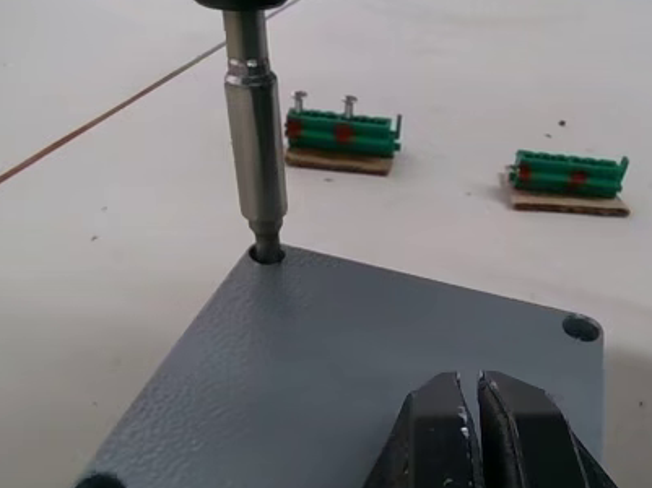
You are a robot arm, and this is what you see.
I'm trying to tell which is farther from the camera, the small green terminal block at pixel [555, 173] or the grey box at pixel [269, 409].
small green terminal block
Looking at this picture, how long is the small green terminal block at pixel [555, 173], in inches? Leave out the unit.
2.0
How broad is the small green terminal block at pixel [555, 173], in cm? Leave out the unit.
1.6
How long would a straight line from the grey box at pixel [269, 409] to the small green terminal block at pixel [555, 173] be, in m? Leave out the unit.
0.199
